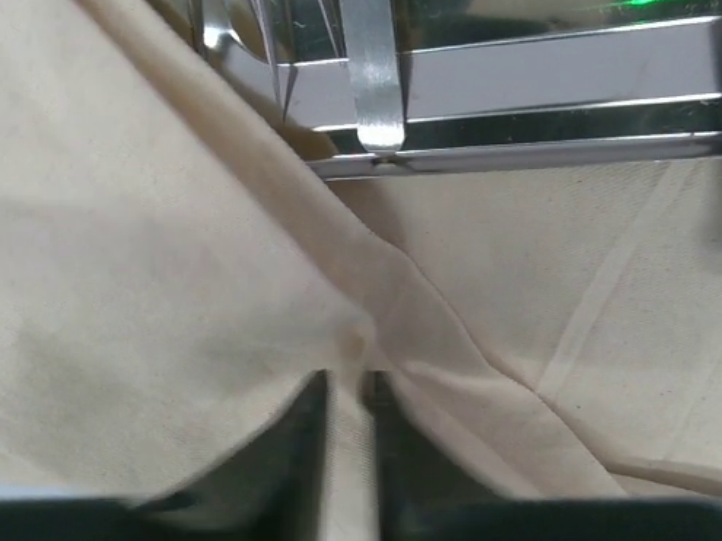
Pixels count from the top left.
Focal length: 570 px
Q: How far does the camera sit from the surface at [652, 148] (centimetres)?
A: about 11.5cm
Q: Let me know the depth of the surface at [544, 204]. (in centimetres)
A: about 12.9cm
Q: Could you estimate how far the surface at [169, 444] is from the camera (centimetres)?
A: about 22.1cm
Q: depth from camera for the surface at [499, 263]
(in centimetres)
A: about 13.9cm
Q: how much behind the surface at [358, 433] is the surface at [94, 371]
(in centimetres)
A: about 3.0cm
Q: Please tell me the depth of the surface at [423, 120] as seen from the camera. (in centimetres)
A: about 12.6cm
Q: Calculate the distance from the surface at [94, 371] to the surface at [169, 444]. (in centimetres)
A: about 4.0cm
